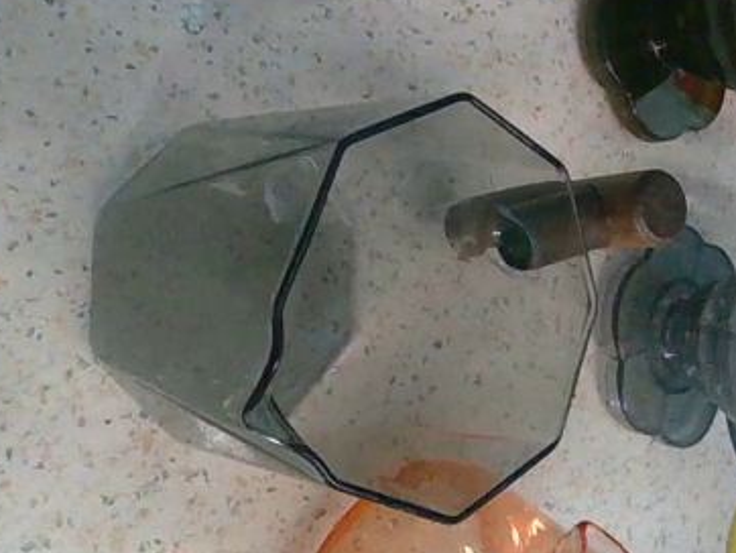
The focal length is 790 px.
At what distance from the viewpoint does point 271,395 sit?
0.441 feet

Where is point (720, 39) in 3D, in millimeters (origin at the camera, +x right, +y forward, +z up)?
(129, 291, 87)

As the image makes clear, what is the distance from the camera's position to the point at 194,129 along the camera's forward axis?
0.687ft

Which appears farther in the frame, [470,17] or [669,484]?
[669,484]

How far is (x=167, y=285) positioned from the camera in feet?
0.542

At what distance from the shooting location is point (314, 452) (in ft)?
0.455

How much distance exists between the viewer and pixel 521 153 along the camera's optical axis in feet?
0.543

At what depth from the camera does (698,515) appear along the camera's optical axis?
15.16 inches

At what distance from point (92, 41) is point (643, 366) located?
0.249m

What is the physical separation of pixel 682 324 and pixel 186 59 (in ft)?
0.737

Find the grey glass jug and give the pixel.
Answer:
(208, 295)

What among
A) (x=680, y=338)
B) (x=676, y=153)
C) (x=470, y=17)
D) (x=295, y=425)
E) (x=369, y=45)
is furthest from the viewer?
(x=676, y=153)

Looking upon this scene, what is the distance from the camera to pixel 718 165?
1.264ft

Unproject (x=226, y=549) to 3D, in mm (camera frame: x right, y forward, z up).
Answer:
(-42, 234, -80)

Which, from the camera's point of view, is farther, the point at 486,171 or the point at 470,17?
the point at 470,17

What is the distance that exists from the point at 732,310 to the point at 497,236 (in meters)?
0.174

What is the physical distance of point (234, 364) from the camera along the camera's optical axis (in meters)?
0.140
